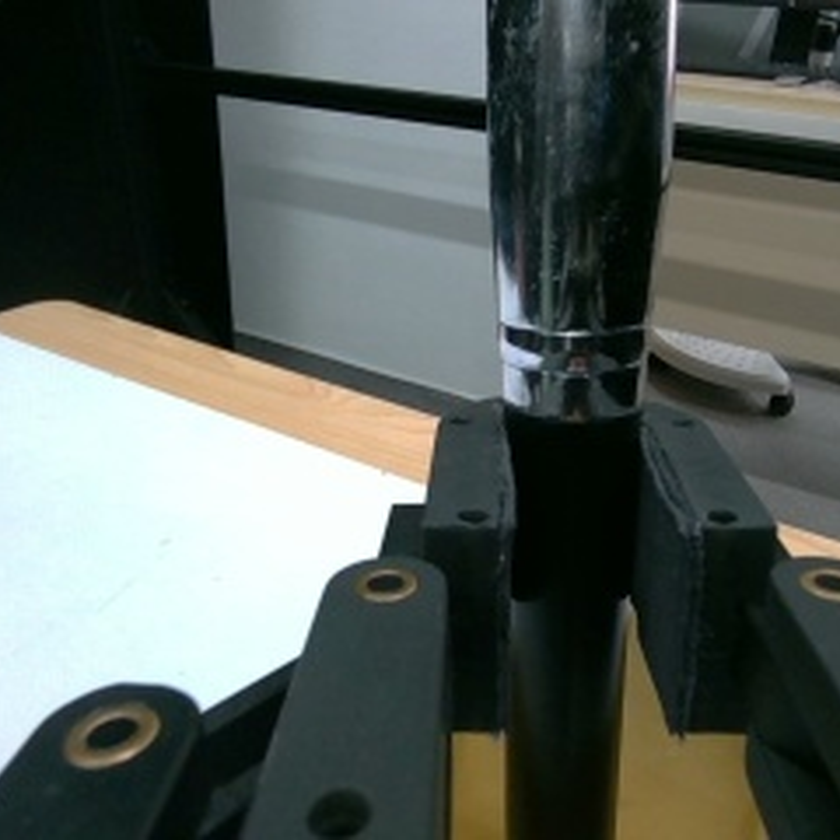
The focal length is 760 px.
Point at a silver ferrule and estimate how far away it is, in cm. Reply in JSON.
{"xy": [579, 50], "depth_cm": 7.3}
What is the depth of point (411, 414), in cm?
48.1
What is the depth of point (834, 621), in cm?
6.4
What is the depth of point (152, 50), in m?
1.31
